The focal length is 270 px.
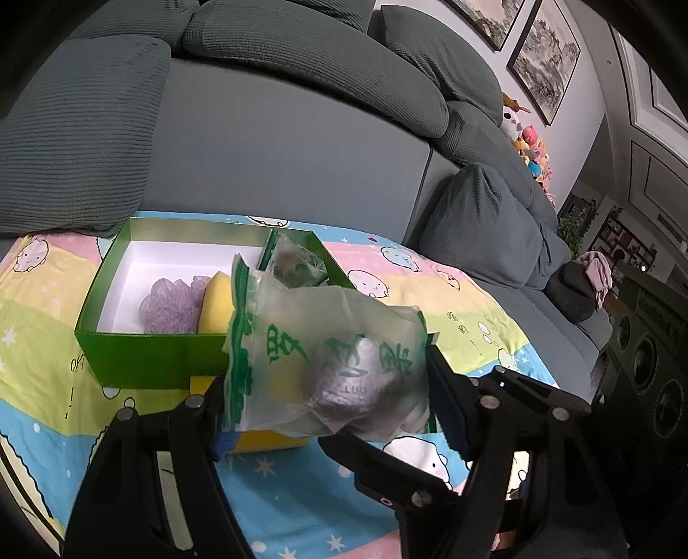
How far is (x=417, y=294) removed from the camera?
46.3 centimetres

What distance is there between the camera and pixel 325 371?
0.075m

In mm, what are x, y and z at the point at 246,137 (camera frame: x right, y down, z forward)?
(-191, -279, 431)

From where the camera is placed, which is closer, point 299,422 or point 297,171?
point 299,422

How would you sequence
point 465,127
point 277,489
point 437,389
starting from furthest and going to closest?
1. point 465,127
2. point 277,489
3. point 437,389

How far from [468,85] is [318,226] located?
0.652 meters

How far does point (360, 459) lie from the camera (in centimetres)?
7.6

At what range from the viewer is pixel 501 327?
50.4cm

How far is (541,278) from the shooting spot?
3.549 feet

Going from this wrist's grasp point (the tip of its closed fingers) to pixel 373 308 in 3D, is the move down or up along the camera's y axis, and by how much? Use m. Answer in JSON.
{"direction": "up", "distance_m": 0.025}

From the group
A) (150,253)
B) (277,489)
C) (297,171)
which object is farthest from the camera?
(297,171)

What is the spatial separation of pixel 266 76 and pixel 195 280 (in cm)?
43.7

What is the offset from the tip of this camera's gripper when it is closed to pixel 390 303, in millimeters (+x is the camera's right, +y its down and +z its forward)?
(69, -1, 273)

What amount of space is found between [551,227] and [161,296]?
5.807ft

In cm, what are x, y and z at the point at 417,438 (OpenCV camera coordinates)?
(7.2, 15.6, 22.3)

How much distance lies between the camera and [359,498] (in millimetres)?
158

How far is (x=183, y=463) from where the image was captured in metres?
0.042

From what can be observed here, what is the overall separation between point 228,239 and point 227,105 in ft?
0.978

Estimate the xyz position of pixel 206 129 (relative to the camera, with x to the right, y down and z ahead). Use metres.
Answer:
(-0.260, -0.285, 0.385)

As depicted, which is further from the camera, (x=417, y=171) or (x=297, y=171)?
(x=417, y=171)

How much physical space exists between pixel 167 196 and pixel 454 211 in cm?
66.8

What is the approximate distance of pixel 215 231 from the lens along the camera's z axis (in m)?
0.296

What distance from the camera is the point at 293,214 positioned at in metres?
0.556

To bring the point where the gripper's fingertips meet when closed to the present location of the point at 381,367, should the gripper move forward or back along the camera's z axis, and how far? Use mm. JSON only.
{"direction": "back", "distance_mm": 46}

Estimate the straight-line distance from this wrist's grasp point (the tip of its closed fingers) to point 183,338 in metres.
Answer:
0.107

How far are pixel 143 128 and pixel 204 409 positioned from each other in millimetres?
406

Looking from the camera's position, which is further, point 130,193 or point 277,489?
point 130,193
